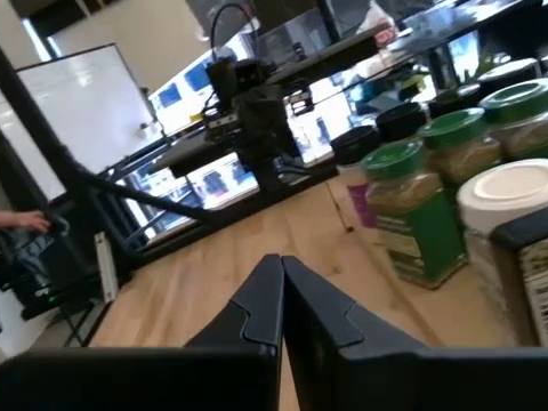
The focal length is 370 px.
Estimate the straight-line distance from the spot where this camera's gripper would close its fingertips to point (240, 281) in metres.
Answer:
0.420

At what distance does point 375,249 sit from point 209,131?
29.9 centimetres

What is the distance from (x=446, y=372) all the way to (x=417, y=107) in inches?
13.44

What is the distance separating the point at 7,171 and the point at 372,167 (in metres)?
3.132

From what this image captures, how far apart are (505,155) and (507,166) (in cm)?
10.0

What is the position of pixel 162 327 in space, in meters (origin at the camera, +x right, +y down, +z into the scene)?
(-0.153, 0.166, 0.495)

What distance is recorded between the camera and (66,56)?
275.2 centimetres

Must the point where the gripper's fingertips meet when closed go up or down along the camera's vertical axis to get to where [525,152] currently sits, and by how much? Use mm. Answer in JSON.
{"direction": "up", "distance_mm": 56}

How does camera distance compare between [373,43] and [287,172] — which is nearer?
[287,172]

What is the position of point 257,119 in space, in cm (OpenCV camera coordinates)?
(-2.6, -13.0, 55.7)

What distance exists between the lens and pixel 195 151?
43.55 inches

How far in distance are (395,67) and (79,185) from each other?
2765 millimetres

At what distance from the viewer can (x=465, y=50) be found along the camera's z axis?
2765mm

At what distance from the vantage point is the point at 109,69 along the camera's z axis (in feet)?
9.979

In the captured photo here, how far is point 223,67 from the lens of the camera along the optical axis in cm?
59.0

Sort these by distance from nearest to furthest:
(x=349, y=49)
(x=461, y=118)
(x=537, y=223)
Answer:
1. (x=537, y=223)
2. (x=461, y=118)
3. (x=349, y=49)

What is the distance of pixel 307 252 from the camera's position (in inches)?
19.94

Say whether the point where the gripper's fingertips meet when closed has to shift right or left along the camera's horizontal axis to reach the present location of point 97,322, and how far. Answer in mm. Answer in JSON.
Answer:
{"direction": "left", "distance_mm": 307}

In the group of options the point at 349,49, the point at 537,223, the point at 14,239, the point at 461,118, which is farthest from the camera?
the point at 349,49

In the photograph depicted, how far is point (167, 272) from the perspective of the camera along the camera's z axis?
673 millimetres

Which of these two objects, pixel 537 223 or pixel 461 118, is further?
pixel 461 118

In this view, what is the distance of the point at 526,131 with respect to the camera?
0.262 meters

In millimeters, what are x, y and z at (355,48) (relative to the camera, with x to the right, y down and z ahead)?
(230, -446, 1068)

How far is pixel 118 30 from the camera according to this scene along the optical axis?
3137 mm

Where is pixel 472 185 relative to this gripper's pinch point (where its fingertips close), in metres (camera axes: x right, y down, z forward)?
(0.095, -0.029, 0.080)

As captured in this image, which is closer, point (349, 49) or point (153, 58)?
point (349, 49)

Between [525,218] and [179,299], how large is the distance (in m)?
0.509
